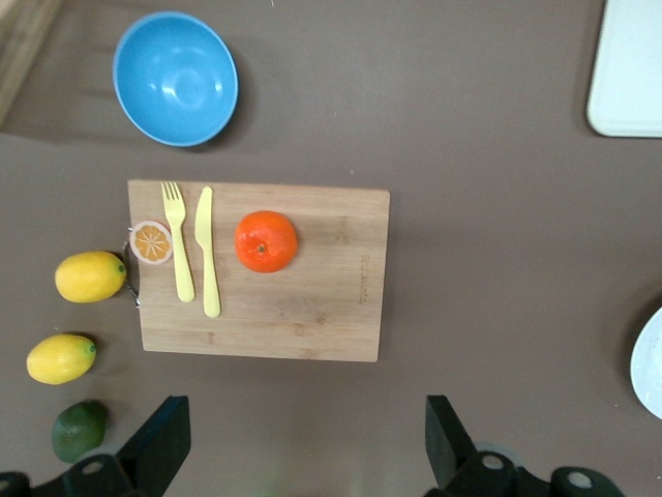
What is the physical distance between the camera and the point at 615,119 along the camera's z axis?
1.586ft

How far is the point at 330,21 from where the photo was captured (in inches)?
18.29

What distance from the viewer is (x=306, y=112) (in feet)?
1.61

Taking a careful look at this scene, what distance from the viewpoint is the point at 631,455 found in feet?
2.00

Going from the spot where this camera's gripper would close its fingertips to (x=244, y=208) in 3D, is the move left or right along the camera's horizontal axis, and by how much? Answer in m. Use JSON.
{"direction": "left", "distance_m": 0.104}

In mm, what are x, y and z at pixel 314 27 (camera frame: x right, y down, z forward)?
(-23, -264, 466)

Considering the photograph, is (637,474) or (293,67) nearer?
(293,67)

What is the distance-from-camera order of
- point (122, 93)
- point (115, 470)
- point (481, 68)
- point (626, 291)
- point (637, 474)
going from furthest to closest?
point (637, 474), point (626, 291), point (481, 68), point (122, 93), point (115, 470)

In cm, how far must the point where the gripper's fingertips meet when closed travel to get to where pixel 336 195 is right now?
36.8

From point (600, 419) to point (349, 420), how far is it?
1.233 feet

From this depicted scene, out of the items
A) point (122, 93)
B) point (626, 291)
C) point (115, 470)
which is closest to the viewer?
point (115, 470)

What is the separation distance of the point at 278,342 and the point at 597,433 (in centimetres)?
49.9

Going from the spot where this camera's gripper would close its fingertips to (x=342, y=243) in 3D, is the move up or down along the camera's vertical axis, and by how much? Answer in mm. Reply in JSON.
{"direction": "up", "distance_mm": 74}

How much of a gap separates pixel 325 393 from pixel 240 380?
126mm

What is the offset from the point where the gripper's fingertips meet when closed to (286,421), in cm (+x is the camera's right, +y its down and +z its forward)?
(-6.3, 19.3, 43.9)

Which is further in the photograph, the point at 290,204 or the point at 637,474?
the point at 637,474

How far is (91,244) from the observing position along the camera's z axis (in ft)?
1.76

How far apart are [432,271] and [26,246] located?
0.55 meters

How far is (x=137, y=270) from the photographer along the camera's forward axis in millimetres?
540

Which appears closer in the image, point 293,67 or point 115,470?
point 115,470

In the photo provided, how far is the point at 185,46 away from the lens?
454mm

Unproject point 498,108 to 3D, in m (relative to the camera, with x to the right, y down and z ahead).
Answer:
(0.200, -0.176, 0.486)

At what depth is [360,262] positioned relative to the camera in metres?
0.53

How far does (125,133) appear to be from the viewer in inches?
19.65

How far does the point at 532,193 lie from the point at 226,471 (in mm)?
610

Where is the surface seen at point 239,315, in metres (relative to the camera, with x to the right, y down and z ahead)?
(-0.130, 0.085, 0.549)

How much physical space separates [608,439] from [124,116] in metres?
0.82
